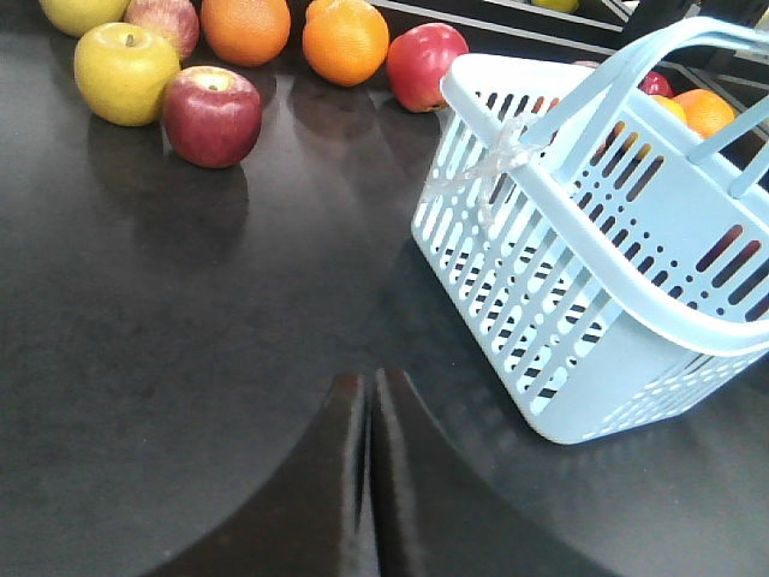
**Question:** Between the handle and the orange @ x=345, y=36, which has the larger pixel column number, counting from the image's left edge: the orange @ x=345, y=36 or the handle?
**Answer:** The handle

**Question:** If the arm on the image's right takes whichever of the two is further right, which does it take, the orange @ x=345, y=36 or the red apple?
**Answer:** The orange

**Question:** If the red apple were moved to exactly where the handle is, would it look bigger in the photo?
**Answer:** Yes

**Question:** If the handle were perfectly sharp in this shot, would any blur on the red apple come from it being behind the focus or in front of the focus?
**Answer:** Behind the focus

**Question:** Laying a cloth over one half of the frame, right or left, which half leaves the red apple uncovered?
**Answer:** Right

